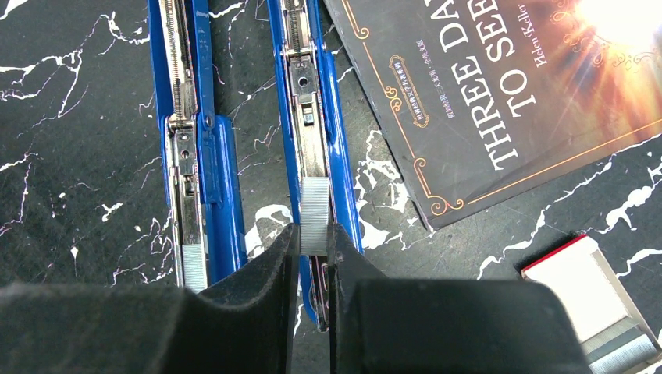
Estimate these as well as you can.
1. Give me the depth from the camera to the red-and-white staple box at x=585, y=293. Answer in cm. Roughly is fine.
approximately 18 centimetres
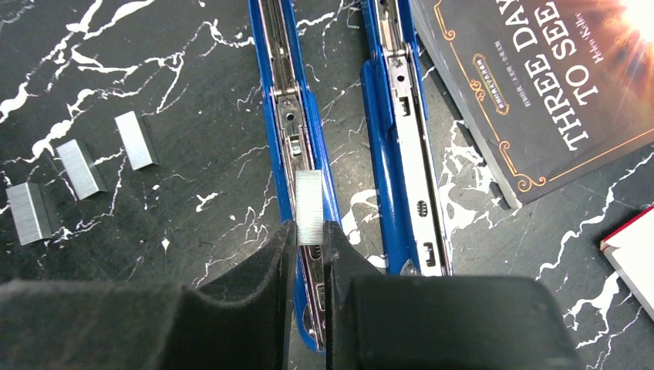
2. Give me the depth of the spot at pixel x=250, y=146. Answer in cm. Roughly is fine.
approximately 20 centimetres
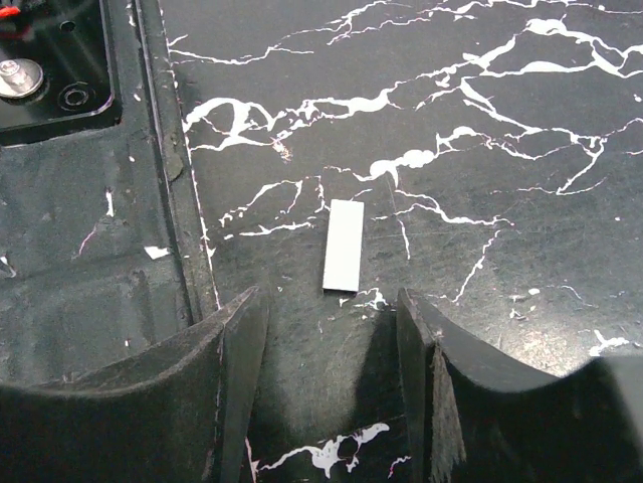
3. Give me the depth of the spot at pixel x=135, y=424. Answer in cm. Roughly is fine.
approximately 6 centimetres
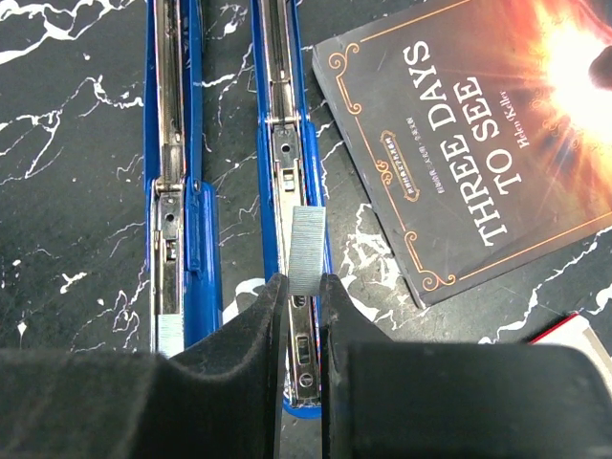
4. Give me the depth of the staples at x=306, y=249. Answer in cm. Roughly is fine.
approximately 15 centimetres
